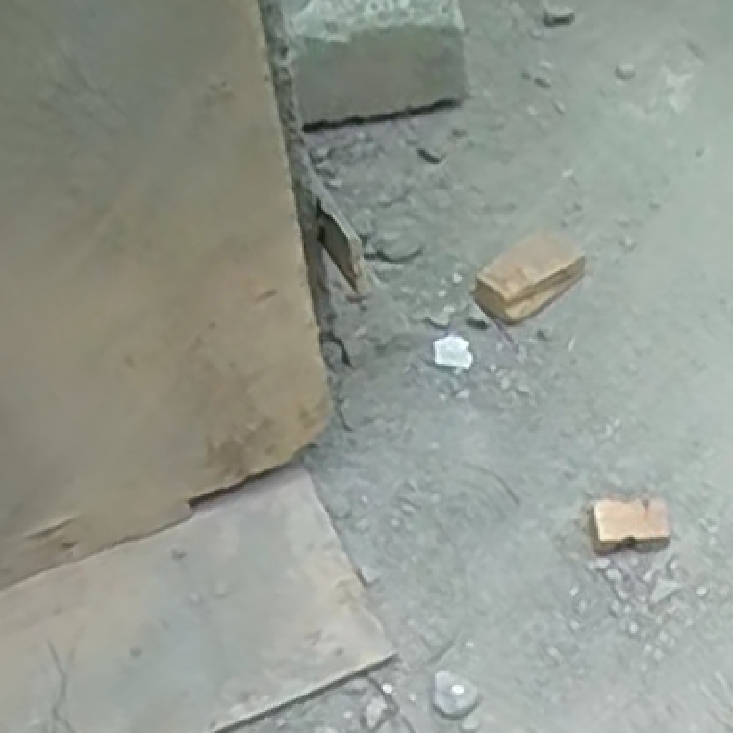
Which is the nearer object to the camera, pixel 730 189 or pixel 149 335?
pixel 149 335

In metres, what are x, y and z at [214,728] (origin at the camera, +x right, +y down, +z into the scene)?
(-0.097, 0.231, 0.767)

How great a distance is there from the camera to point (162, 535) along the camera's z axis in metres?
0.848

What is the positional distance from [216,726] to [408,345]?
0.336 m

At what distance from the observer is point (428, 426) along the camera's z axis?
0.914 meters

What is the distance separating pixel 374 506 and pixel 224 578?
0.397 feet

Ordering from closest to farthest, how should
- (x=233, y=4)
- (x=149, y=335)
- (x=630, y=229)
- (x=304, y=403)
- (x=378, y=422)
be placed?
(x=233, y=4), (x=149, y=335), (x=304, y=403), (x=378, y=422), (x=630, y=229)

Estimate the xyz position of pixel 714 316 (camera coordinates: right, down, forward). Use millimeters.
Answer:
(289, -42, 978)

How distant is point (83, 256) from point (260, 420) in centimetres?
19.4

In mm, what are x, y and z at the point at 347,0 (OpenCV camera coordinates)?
(-18, -348, 1148)

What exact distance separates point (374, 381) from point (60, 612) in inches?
11.30

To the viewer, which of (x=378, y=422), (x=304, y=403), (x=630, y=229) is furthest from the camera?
(x=630, y=229)

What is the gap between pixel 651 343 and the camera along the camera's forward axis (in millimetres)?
962

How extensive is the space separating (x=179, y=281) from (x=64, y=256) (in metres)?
0.071

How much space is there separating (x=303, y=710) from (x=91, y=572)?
0.180 m

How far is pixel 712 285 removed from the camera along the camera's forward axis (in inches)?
39.31

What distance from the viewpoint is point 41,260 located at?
66.6 centimetres

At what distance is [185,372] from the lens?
30.23 inches

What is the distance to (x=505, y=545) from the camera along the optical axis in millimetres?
844

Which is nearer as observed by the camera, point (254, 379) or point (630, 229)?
point (254, 379)

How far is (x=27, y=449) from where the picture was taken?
2.518ft

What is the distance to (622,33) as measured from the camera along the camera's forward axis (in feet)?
4.122

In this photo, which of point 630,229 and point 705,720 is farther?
point 630,229
